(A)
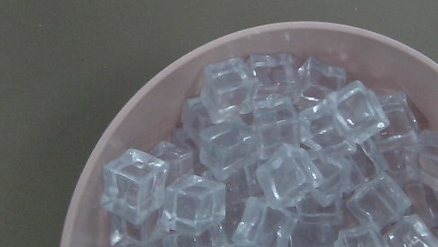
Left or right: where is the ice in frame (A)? left
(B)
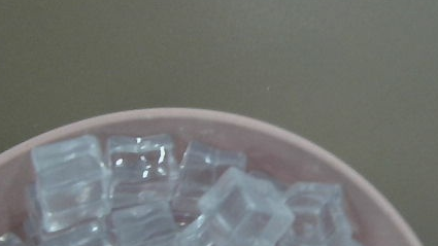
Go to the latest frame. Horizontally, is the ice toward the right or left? left
